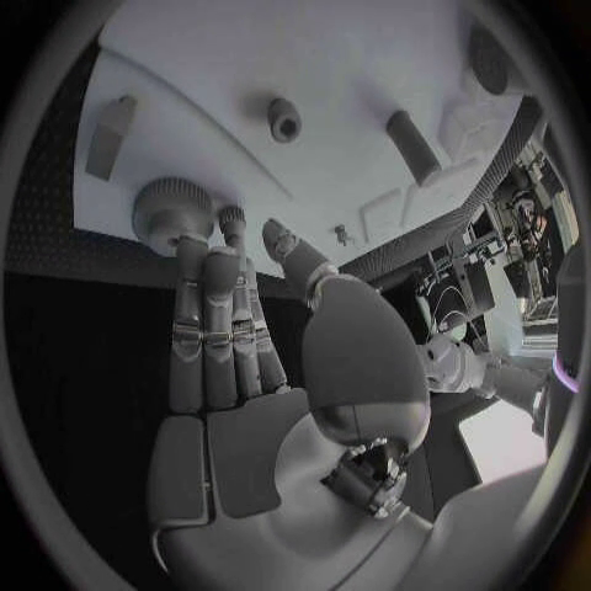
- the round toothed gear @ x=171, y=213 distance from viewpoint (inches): 3
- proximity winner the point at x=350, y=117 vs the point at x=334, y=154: point at x=350, y=117
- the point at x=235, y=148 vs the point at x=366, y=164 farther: point at x=366, y=164
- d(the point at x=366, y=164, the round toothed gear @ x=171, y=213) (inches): 5
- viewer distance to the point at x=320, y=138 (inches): 3
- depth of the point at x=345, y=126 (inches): 3
